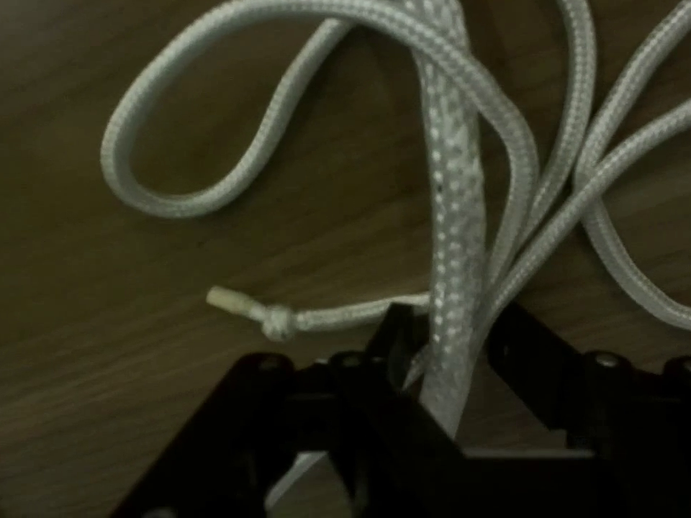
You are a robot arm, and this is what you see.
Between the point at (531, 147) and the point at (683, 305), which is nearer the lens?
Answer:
The point at (531, 147).
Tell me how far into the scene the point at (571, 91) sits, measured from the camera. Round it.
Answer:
14 centimeters.
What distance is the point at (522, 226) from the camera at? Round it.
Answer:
15 centimeters.
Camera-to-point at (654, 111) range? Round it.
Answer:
15 centimeters.
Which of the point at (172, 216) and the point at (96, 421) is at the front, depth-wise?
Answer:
The point at (172, 216).
